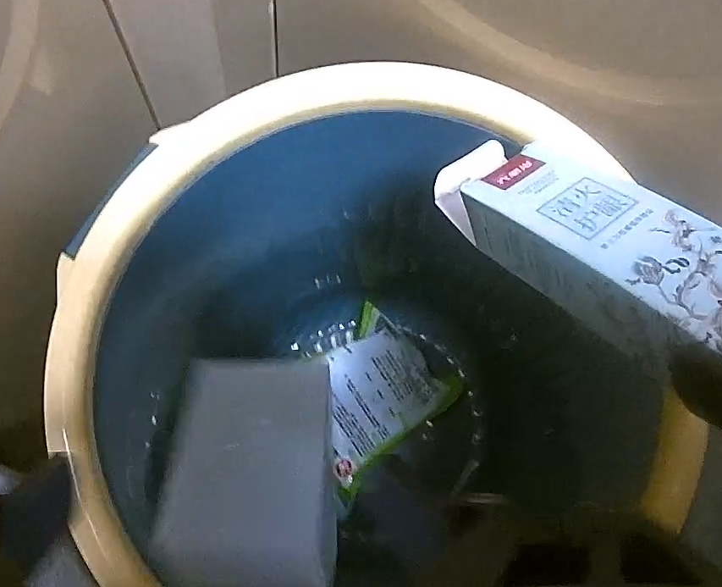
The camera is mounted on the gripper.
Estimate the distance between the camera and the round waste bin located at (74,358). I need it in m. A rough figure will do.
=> Approx. 0.25 meters
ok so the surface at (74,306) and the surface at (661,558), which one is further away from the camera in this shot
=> The surface at (74,306)
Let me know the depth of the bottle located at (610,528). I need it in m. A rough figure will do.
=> I don't see a bottle.
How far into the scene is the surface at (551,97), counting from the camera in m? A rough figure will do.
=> Approx. 0.30 meters
